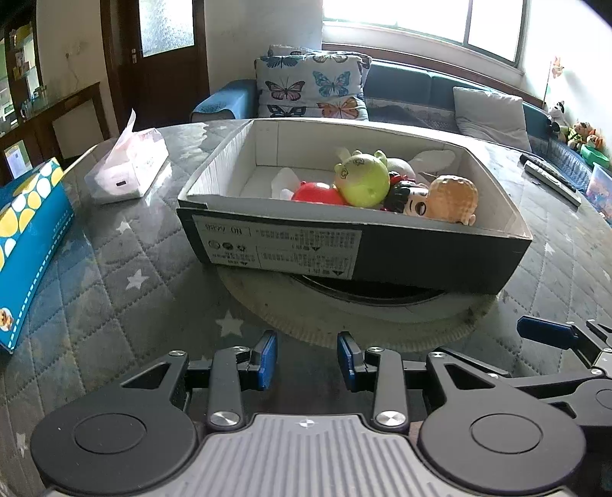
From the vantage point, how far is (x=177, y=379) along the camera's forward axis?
75 mm

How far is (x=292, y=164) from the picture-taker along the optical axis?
354 millimetres

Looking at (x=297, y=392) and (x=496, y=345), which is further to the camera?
(x=496, y=345)

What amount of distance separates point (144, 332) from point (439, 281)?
0.786 ft

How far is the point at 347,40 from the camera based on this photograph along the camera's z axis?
1.773m

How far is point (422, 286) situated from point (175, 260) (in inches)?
8.72

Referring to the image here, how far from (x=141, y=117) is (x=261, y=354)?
8.309 ft

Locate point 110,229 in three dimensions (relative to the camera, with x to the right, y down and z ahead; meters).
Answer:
(-0.236, -0.047, 0.277)

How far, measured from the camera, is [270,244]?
20.2 centimetres

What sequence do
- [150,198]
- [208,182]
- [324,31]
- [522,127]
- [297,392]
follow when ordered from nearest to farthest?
[297,392], [208,182], [150,198], [522,127], [324,31]

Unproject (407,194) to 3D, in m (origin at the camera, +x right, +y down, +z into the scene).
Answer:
(0.086, -0.065, 0.230)

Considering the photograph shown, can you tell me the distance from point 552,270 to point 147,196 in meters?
0.523

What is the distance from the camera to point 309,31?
4.468ft

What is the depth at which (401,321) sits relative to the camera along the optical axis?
0.686 ft

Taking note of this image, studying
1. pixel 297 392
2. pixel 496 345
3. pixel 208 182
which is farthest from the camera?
pixel 208 182

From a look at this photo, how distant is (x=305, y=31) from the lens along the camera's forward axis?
135.5 centimetres

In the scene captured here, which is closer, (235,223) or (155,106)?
(235,223)

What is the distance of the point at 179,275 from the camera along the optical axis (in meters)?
0.233

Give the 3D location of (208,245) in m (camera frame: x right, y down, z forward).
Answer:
(-0.079, -0.019, 0.215)

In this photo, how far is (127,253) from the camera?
25.0 cm

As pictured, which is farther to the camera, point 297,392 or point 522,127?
point 522,127

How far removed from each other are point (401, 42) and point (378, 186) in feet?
8.243

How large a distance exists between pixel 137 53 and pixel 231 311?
8.333ft
